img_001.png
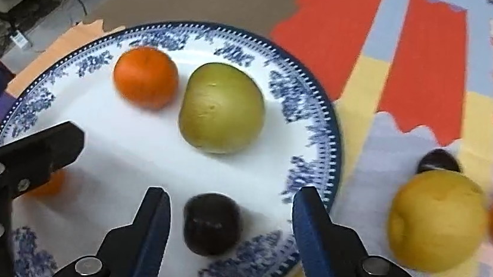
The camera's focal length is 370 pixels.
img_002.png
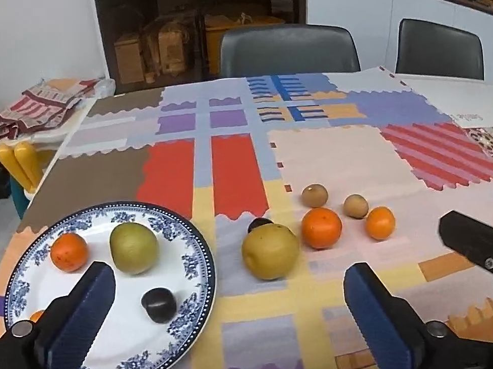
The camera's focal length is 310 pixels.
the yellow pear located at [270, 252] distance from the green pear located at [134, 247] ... 11.4 cm
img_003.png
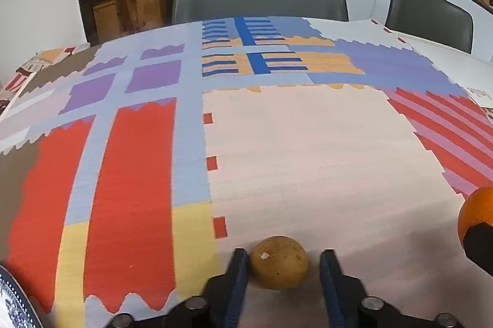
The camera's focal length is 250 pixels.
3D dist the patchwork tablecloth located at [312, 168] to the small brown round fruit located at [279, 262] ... 8.4 cm
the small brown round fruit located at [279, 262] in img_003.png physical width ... 2.7 cm
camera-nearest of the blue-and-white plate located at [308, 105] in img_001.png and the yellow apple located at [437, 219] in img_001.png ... the yellow apple
